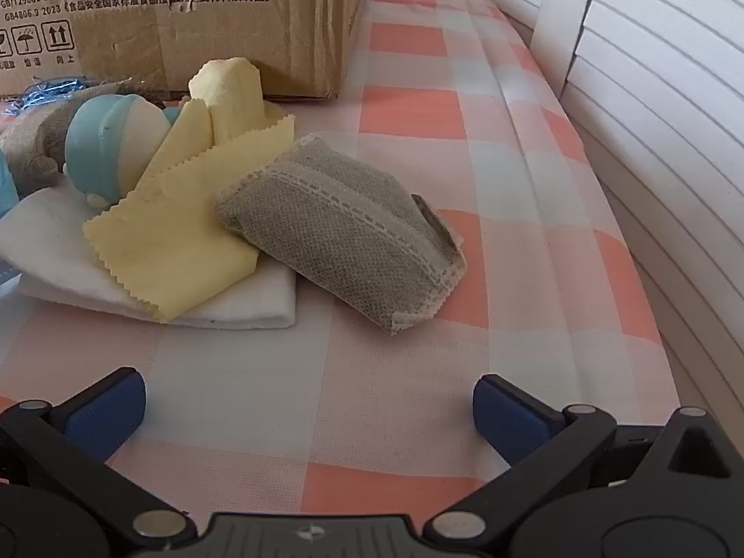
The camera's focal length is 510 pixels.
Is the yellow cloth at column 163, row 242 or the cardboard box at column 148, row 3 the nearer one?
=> the yellow cloth
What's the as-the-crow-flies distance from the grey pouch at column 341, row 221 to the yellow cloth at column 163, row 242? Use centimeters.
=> about 6.2 centimeters
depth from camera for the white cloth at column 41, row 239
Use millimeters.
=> about 164 millimeters
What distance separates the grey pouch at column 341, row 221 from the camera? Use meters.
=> about 0.173 meters
